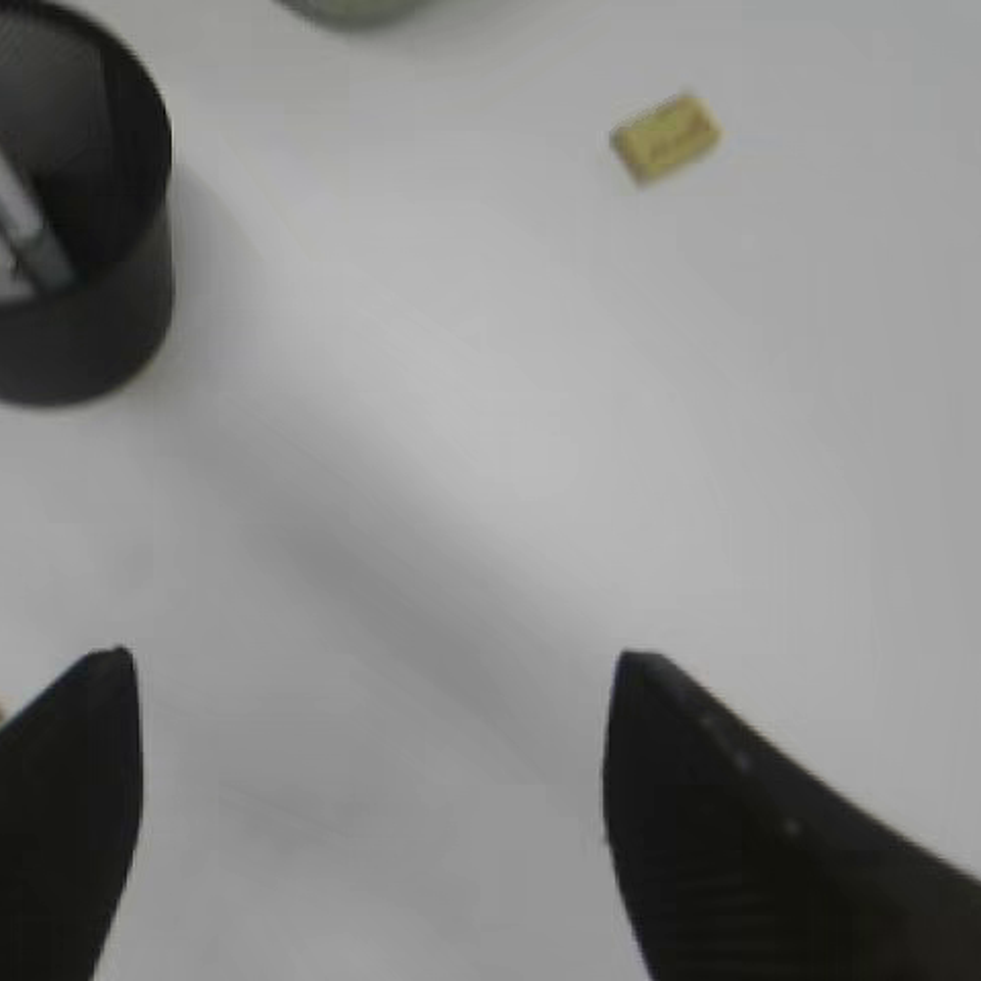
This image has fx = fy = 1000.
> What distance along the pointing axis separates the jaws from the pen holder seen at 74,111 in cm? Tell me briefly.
Around 15.3 cm forward.
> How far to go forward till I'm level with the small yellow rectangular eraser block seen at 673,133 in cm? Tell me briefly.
That'd be 25.1 cm.
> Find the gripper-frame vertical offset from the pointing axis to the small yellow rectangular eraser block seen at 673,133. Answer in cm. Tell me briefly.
It's 5.1 cm up.
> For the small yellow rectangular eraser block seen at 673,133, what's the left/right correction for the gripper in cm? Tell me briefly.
10.4 cm right.
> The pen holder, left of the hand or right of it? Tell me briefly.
Left, I think.
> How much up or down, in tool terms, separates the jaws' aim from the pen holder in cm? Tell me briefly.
Offset is 6.2 cm up.
